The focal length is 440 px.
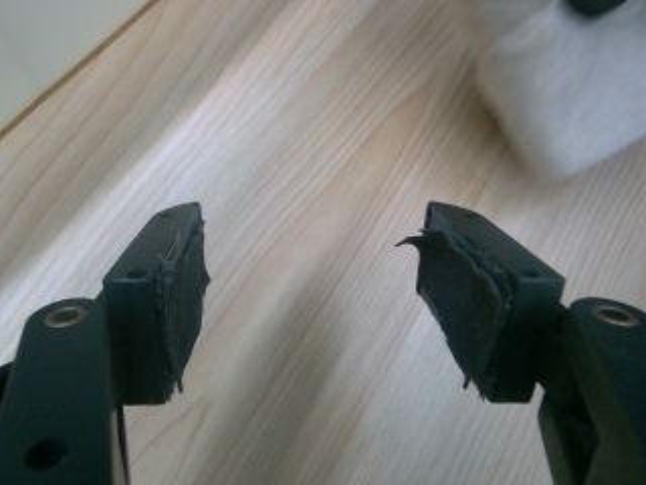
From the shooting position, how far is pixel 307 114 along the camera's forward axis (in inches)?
6.61

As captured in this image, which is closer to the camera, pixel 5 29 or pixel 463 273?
pixel 463 273

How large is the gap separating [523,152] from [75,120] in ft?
0.529

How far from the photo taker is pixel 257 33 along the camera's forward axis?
6.99 inches

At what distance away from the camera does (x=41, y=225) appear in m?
0.139

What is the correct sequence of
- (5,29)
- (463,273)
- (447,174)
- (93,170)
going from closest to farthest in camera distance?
(463,273) → (5,29) → (93,170) → (447,174)

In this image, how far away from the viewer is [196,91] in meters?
0.164

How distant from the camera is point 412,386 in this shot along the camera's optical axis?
140 mm

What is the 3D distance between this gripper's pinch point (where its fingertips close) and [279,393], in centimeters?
4.5

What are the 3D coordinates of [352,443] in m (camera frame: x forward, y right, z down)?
(0.132, 0.008, 0.060)

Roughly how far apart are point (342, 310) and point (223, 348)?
0.040m

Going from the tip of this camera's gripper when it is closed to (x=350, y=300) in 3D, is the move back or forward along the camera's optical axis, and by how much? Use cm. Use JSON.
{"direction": "forward", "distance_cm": 3.3}

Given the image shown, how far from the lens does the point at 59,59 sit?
0.483 feet

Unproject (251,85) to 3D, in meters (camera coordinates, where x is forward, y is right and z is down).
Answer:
(0.169, -0.028, -0.061)

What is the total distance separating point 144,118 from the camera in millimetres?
157

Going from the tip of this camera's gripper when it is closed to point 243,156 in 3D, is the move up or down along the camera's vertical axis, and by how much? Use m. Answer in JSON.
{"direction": "up", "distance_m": 0.039}

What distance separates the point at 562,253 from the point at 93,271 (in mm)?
162

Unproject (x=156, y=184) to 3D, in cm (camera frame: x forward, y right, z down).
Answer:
(14.9, -5.9, -2.0)

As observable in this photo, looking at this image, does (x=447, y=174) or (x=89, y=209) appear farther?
(x=447, y=174)

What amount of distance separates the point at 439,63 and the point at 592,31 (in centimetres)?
5.9

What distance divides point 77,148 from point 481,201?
0.148 m

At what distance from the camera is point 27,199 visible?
0.141 meters

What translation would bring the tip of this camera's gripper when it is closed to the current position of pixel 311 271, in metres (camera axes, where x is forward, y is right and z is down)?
(0.034, -0.003, 0.002)

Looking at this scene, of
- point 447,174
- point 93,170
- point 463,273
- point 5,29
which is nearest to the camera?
point 463,273

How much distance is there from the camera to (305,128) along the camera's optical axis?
0.166 metres

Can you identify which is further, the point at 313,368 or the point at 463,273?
the point at 313,368
